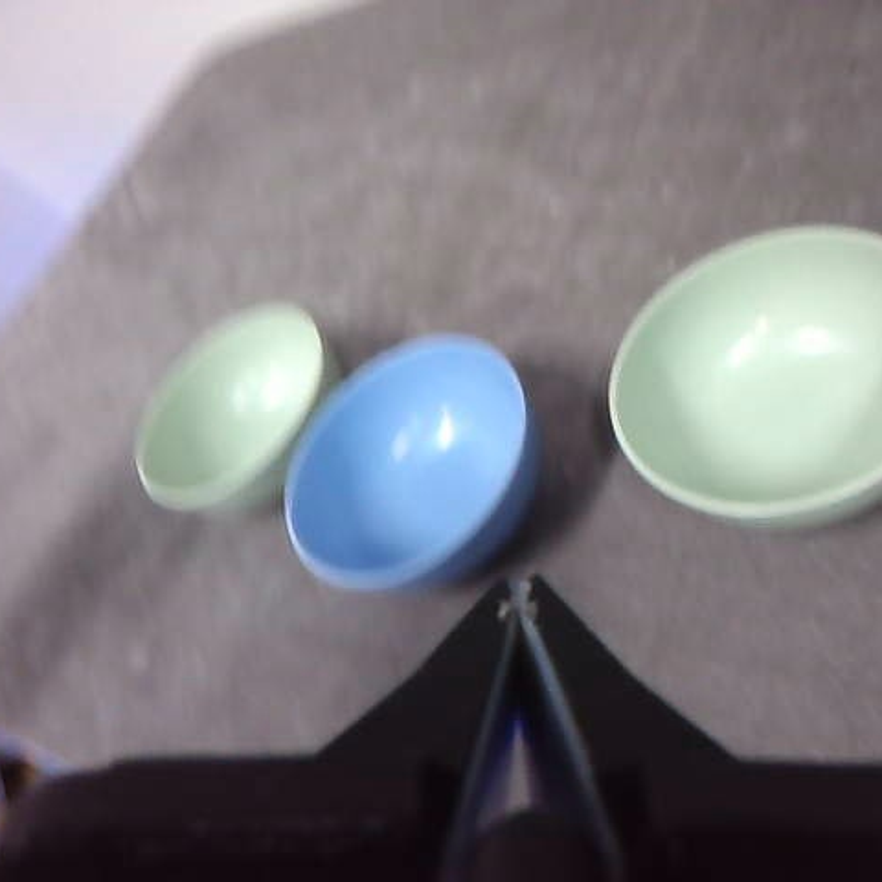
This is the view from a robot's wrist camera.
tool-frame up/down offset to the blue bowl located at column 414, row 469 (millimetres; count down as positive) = 108
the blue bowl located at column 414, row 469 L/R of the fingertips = left
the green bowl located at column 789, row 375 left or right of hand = right
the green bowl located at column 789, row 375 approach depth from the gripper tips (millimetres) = 248
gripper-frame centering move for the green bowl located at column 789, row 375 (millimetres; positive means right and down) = [124, 38]
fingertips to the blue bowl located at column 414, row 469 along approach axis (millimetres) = 303
